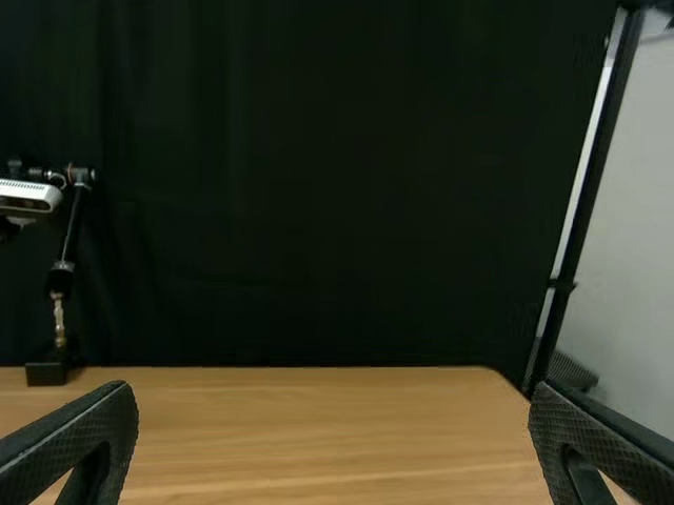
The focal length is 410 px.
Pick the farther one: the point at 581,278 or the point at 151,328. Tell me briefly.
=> The point at 581,278 lies farther out.
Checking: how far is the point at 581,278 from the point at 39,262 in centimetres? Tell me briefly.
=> Just about 208.0 cm.
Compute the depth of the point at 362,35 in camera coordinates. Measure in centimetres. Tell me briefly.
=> Around 64.8 cm.
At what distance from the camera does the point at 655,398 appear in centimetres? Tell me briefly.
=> 155.3 cm or so.
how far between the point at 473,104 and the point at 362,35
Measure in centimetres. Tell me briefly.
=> I get 22.5 cm.
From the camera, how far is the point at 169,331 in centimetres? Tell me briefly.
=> 73.0 cm from the camera.
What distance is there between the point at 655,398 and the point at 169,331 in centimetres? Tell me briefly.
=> 179.2 cm
